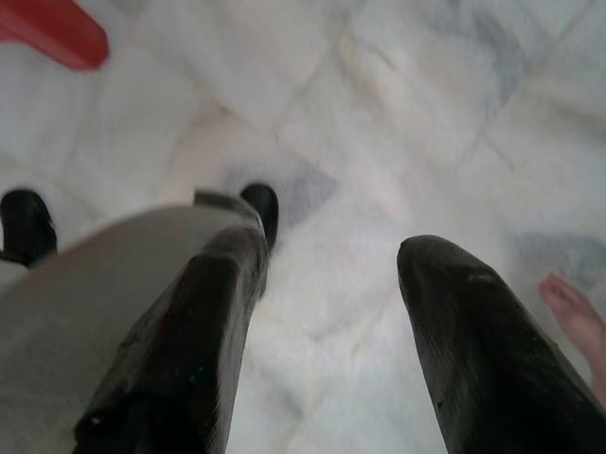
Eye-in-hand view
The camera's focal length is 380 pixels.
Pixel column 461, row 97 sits 634mm from the camera.
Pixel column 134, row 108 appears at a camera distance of 615mm.
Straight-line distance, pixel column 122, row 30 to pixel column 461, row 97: 563mm.
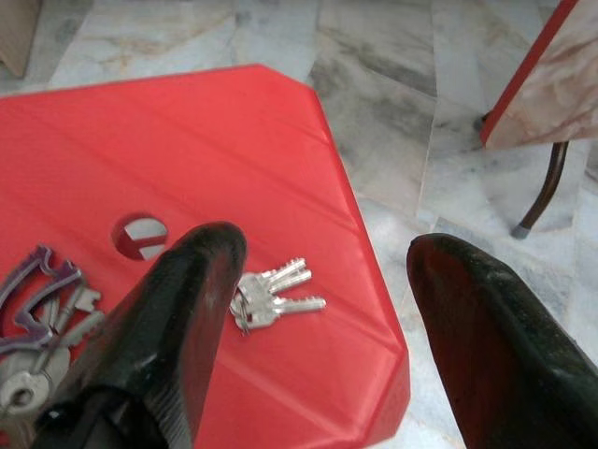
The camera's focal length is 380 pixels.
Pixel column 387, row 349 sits 206mm from the camera.
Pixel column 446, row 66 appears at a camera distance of 975mm.
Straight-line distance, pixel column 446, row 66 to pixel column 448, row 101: 122mm.
